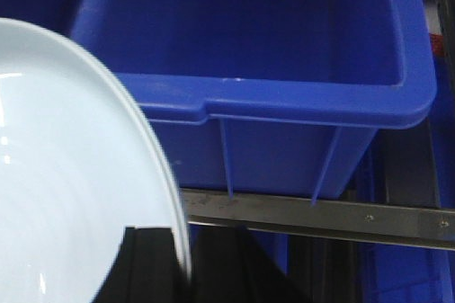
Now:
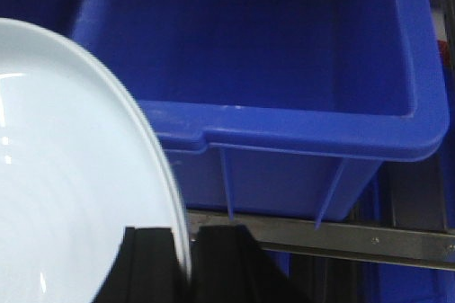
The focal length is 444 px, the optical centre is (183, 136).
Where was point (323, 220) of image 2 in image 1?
[319, 197]
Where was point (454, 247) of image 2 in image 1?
[447, 224]
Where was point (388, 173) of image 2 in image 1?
[382, 152]
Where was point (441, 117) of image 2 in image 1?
[430, 85]
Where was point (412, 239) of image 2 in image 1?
[405, 216]
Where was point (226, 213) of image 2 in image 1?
[225, 192]
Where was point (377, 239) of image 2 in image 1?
[371, 216]
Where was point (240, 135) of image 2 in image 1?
[240, 105]
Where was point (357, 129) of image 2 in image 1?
[350, 97]
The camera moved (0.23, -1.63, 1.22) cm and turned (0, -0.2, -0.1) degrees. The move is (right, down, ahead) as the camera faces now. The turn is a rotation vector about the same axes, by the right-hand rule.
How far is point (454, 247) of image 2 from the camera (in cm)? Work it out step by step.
Match in image 1: (447, 224)
Lens distortion: small
Without the rotation = (447, 224) rotated by (0, 0.2, 0.1) degrees = (449, 225)
Parallax in y = 225 - 247 = -22 px
Pixels from centre = 225 - 136 = 89 px
Depth = (focal length · move down - pixels from centre · move ahead) / parallax = (444 · (-1.63) - 89 · 1.22) / (-22) = (-723.72 - 108.58) / (-22) = -832.3 / (-22) = 37.8 cm
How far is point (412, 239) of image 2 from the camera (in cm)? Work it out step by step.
Match in image 1: (405, 216)
Lens distortion: small
Without the rotation = (405, 216) rotated by (0, 0.2, 0.1) degrees = (407, 217)
Parallax in y = 217 - 239 = -22 px
Pixels from centre = 217 - 136 = 81 px
Depth = (focal length · move down - pixels from centre · move ahead) / parallax = (444 · (-1.63) - 81 · 1.22) / (-22) = (-723.72 - 98.82) / (-22) = -822.54 / (-22) = 37.4 cm
